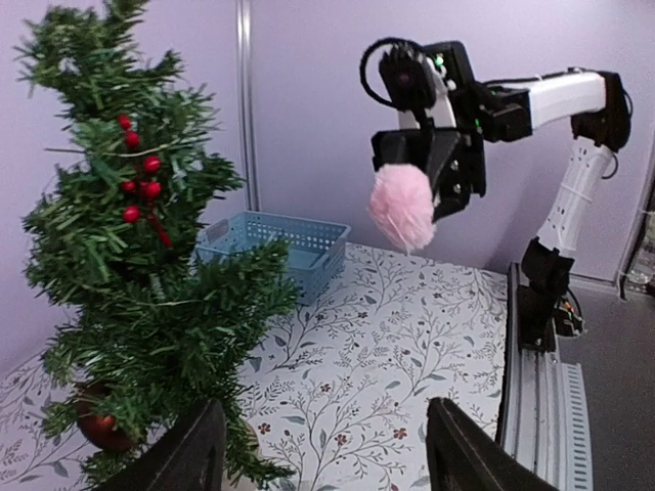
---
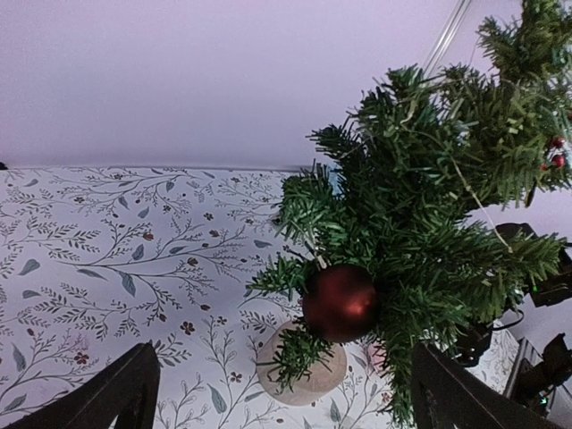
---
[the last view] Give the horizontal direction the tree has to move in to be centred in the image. left
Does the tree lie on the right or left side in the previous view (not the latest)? left
